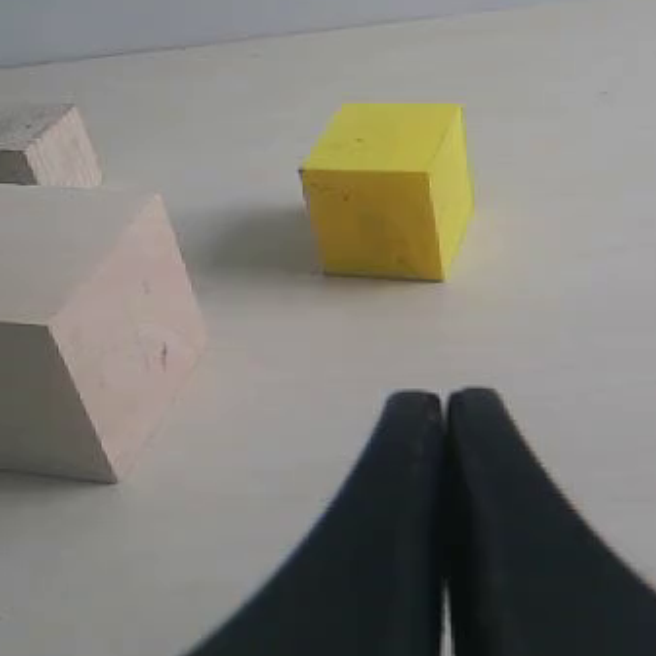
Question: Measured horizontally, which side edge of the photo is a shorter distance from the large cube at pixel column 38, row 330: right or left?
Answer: left

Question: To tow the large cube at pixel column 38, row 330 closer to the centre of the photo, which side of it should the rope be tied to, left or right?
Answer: right

